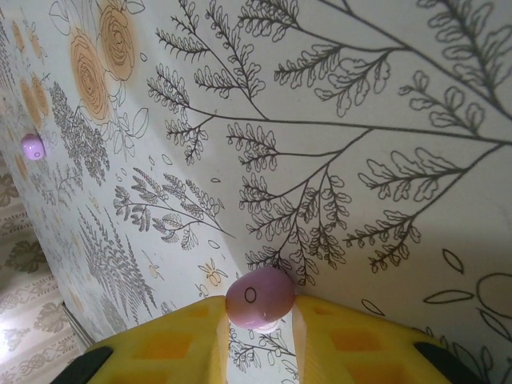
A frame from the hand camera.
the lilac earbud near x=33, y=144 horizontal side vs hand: Left.
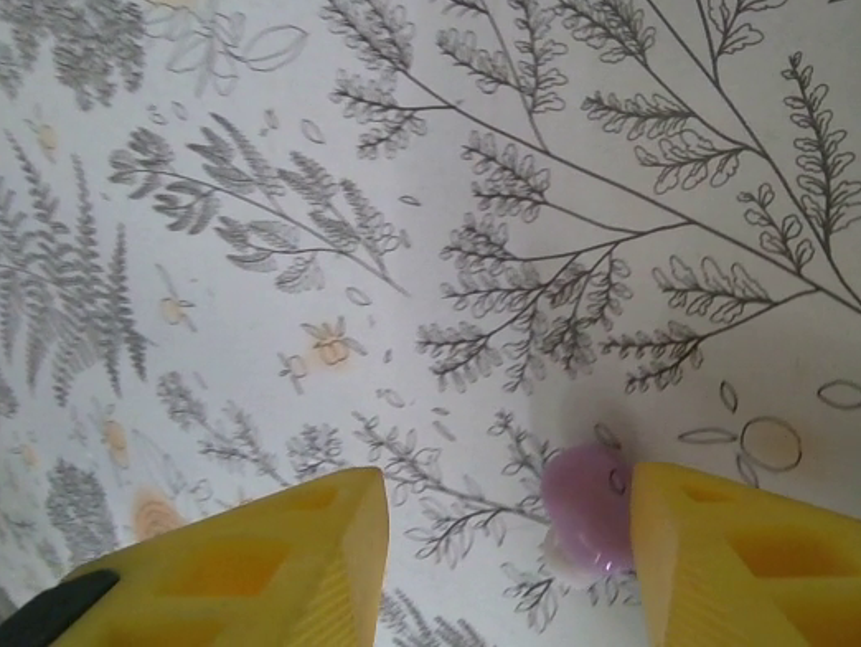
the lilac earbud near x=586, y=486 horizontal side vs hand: Right.
